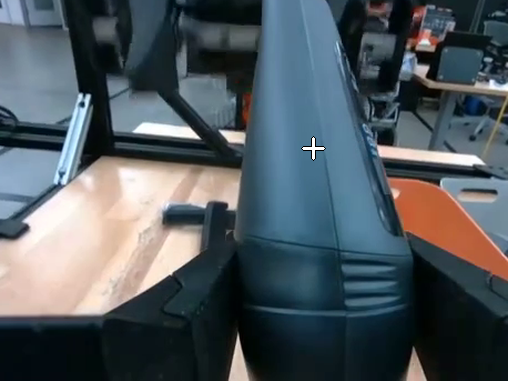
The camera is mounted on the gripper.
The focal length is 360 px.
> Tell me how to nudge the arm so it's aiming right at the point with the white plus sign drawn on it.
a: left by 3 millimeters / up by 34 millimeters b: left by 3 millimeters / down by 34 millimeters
a
